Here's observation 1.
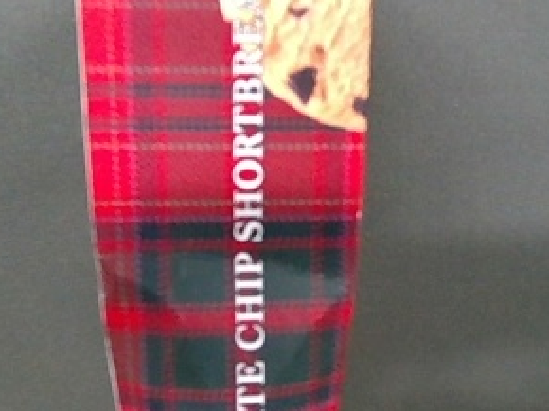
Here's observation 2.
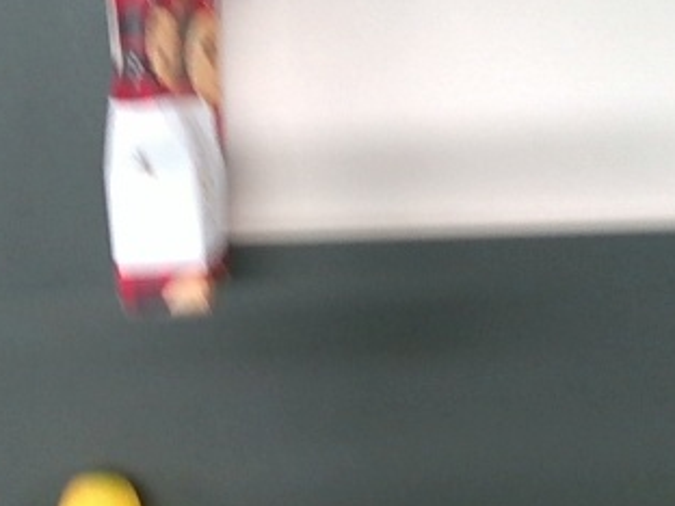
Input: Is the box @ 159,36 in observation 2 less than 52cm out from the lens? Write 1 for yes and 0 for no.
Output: 1
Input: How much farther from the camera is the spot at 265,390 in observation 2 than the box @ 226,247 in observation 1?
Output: 38cm.
